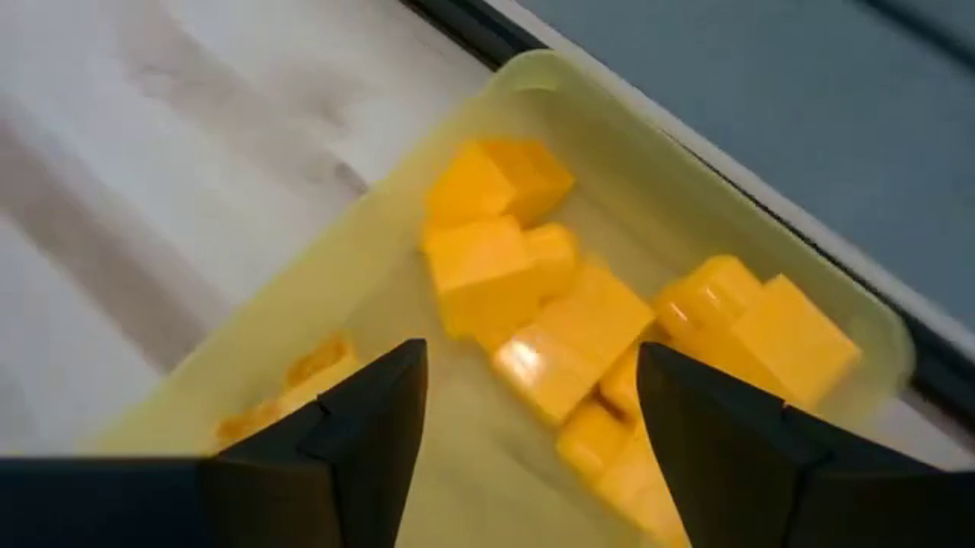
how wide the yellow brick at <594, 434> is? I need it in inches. Approximately 0.9 inches.
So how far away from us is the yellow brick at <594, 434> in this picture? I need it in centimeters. It's about 20.0 centimeters away.
